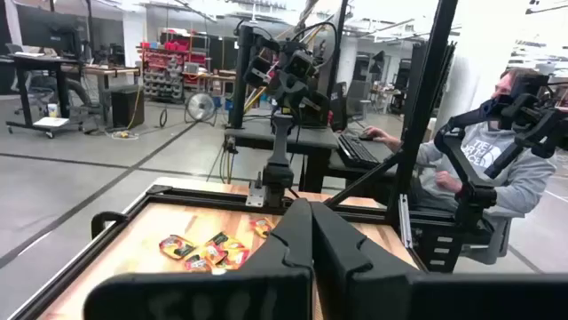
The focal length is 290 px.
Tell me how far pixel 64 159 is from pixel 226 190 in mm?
2327

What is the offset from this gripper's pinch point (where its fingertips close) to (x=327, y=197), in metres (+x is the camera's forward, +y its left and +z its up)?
(0.679, -0.101, -0.078)

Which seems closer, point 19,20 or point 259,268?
point 259,268

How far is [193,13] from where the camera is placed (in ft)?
12.280

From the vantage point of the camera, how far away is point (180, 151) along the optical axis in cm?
279.0

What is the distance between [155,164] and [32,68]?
1821 mm

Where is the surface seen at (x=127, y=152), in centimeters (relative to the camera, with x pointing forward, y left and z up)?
(262.4, 146.1, 9.1)

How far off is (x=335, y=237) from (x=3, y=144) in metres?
3.436

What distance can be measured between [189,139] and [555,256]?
3252mm

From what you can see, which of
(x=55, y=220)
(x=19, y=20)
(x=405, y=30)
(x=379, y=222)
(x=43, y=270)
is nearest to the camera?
(x=379, y=222)

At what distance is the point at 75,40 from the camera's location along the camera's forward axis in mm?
3088

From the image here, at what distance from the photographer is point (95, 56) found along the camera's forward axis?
343.1 cm

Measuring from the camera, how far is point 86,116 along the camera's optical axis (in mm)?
3292

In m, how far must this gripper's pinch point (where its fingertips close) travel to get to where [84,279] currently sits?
0.545

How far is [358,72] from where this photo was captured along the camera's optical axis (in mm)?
3838

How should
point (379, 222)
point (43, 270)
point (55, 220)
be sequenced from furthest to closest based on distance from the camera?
1. point (55, 220)
2. point (43, 270)
3. point (379, 222)

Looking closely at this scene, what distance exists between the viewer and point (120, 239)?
57.4 centimetres

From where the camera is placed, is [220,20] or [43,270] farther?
[220,20]

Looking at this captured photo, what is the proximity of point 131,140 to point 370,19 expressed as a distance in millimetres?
3162

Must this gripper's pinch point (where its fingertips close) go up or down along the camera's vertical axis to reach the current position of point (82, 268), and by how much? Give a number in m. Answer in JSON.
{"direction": "down", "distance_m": 0.166}

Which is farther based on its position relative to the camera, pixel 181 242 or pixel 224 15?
pixel 224 15

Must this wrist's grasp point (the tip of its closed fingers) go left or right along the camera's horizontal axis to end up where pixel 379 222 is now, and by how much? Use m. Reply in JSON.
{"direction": "right", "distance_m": 0.220}

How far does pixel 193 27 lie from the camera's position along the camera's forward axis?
12.492ft

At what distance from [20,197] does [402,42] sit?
162.74 inches

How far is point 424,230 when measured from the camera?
2.283ft

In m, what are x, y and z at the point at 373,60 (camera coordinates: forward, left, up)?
(3.781, -1.144, 1.350)

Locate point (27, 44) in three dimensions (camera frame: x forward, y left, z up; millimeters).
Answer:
(2873, 2608, 1184)
